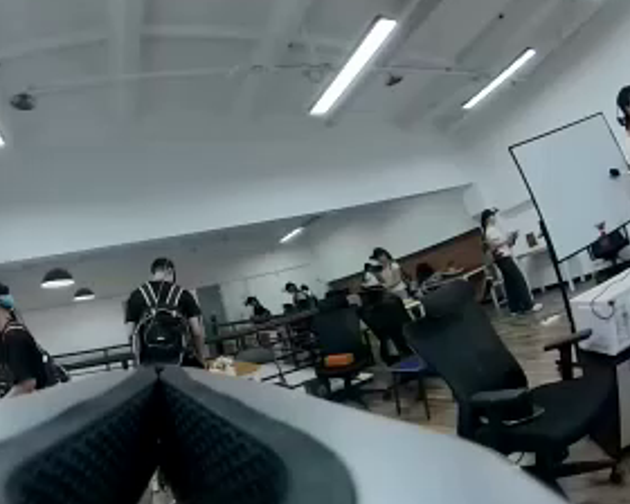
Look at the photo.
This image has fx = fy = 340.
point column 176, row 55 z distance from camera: 3.00m.
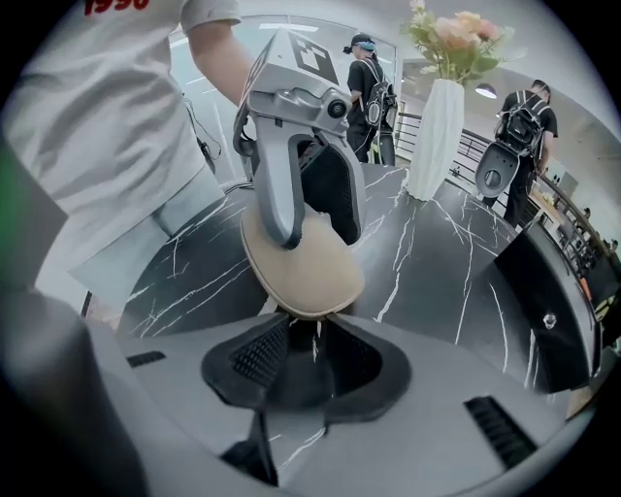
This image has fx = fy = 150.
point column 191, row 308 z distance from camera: 0.13m.
